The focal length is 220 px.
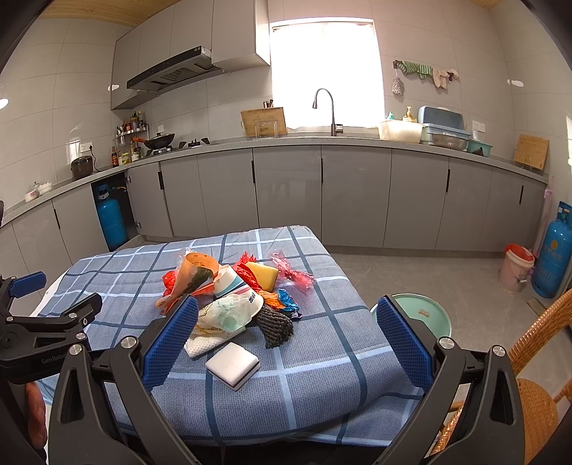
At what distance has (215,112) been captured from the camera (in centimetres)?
176.7

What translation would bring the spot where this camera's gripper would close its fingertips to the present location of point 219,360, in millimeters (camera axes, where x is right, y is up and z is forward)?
(-94, -137, 132)

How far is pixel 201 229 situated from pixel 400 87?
1.998 metres

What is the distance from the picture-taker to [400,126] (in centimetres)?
106.4

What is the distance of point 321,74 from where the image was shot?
1456 millimetres

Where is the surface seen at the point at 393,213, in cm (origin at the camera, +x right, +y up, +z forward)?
(67.7, 13.5, 128.3)

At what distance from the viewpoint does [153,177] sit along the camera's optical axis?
153.7 centimetres

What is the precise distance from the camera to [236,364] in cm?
25.5

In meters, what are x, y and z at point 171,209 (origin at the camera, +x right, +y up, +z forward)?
(-0.941, 0.213, 1.632)

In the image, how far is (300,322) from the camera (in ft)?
1.187

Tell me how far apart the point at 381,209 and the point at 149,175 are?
1781 mm

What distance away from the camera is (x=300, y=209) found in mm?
1409

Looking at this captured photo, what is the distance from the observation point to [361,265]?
1366mm

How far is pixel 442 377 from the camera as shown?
0.046 metres

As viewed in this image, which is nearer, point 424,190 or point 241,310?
point 241,310

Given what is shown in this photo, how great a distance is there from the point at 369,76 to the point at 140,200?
2253mm

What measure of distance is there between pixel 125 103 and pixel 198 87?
2.933ft

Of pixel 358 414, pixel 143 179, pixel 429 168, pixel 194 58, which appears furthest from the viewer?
pixel 143 179

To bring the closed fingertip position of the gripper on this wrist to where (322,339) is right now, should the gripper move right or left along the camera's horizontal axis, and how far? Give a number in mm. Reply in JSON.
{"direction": "right", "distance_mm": 56}

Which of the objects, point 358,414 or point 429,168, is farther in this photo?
point 429,168

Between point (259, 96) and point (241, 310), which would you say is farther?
point (259, 96)

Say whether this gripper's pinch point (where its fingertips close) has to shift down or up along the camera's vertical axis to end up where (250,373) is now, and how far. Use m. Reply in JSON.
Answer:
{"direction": "down", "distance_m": 0.152}

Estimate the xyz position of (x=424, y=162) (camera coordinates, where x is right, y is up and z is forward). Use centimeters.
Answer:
(83.4, 44.0, 109.6)

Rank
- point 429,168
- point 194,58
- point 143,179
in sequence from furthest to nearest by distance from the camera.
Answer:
point 143,179 > point 194,58 > point 429,168

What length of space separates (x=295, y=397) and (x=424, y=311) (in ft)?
1.472

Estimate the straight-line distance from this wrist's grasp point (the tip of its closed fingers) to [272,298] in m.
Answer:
0.266

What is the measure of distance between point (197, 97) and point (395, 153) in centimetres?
184.1
